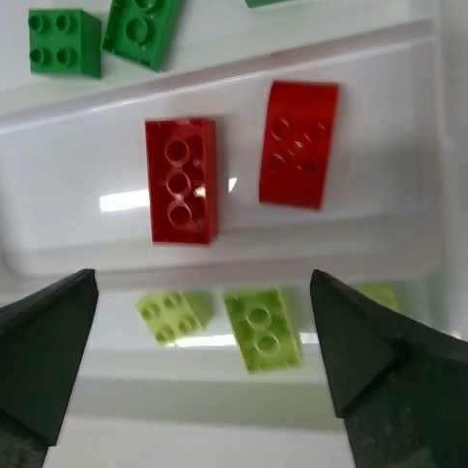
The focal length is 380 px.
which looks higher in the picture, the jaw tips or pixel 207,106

pixel 207,106

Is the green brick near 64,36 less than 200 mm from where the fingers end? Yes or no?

yes

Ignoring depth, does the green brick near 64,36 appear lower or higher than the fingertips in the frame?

higher

